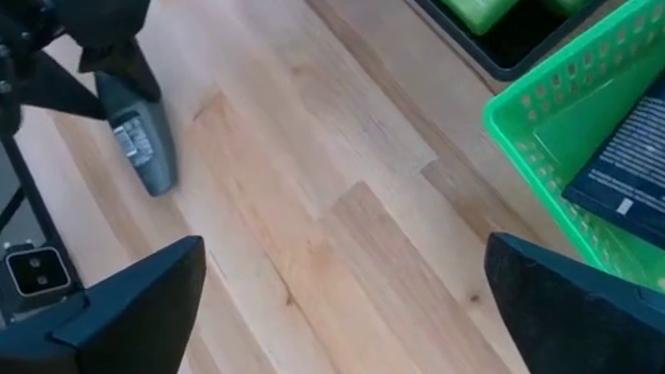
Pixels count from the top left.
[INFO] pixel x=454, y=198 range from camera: 0.248 m
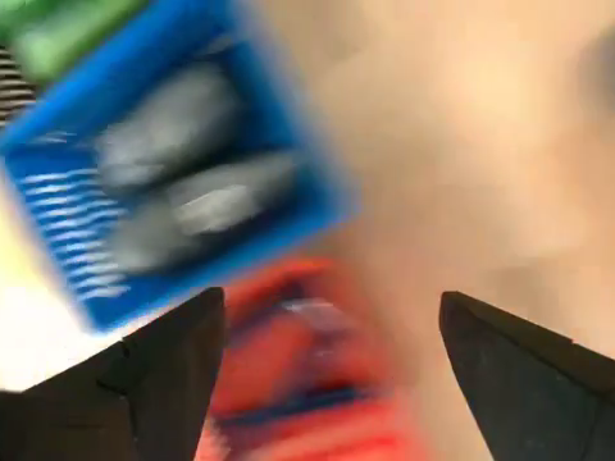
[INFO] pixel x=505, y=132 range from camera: 0.189 m
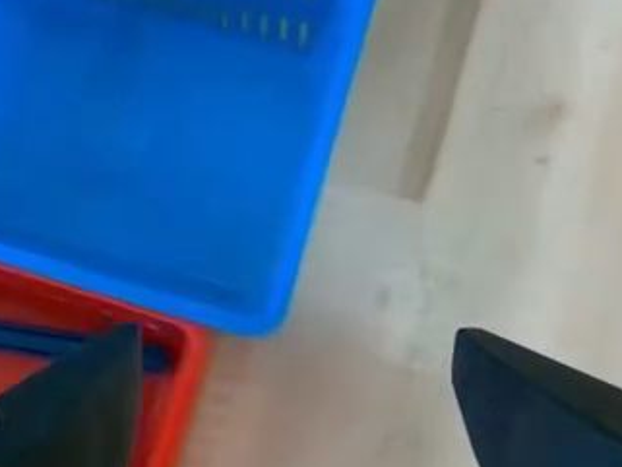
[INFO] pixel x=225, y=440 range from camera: 0.203 m
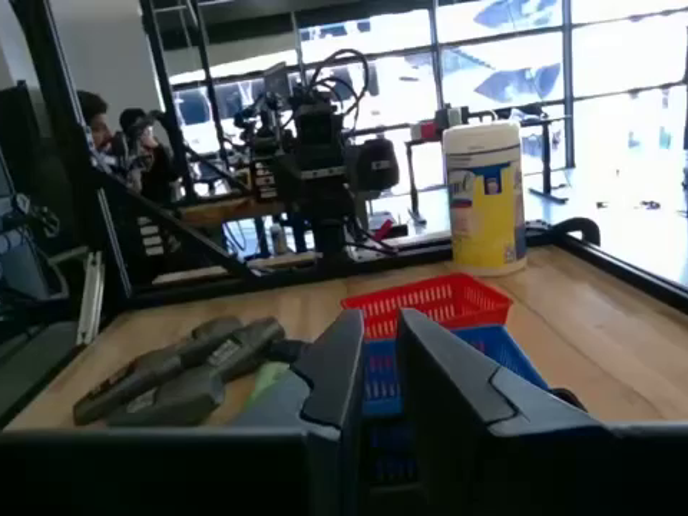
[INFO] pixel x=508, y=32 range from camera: 4.140 m
